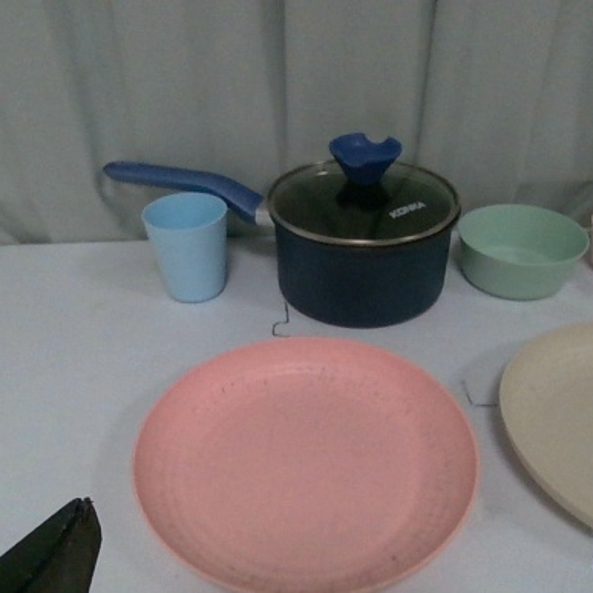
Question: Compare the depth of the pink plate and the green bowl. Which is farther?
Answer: the green bowl

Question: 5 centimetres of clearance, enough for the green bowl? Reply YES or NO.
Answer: NO

